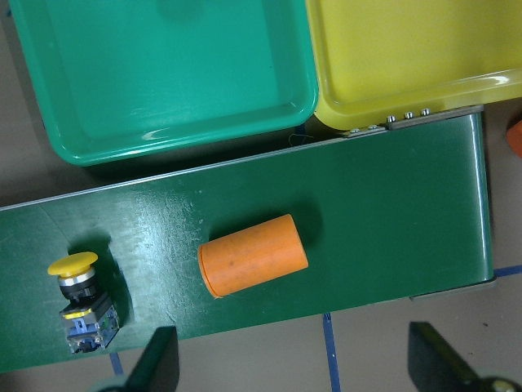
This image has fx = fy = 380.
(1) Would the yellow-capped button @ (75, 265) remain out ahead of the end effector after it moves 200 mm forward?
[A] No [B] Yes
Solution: [A] No
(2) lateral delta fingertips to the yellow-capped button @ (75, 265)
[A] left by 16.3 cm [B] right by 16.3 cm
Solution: [A] left by 16.3 cm
